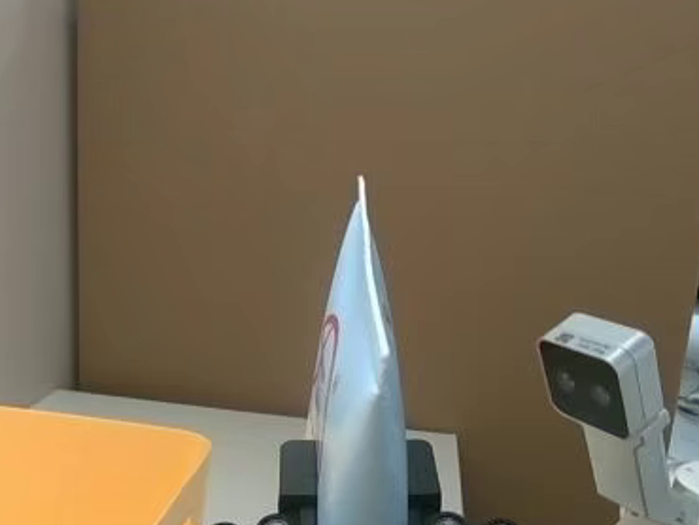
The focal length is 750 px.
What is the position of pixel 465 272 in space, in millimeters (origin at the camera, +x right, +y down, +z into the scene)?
(127, 12, 823)

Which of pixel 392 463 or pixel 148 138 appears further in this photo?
pixel 148 138

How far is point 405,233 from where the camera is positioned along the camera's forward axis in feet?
2.716

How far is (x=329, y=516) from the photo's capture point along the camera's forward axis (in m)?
0.153

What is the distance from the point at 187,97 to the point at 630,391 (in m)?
0.677

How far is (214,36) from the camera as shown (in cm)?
83.4

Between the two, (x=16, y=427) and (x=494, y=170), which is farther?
(x=494, y=170)

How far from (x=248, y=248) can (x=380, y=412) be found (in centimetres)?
72.5

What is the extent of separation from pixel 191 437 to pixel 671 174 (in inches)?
21.61

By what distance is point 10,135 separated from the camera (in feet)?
2.507

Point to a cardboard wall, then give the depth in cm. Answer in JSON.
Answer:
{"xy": [388, 172], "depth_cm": 82.1}

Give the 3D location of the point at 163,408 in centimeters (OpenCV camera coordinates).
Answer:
(-22.6, 17.8, 88.7)

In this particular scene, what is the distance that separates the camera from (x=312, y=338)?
0.867 m

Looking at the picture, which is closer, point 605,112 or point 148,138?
point 605,112

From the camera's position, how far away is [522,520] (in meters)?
0.854

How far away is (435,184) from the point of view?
814 millimetres

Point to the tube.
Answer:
[359, 418]

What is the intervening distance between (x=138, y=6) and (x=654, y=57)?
54.8cm

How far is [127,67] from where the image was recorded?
2.808ft
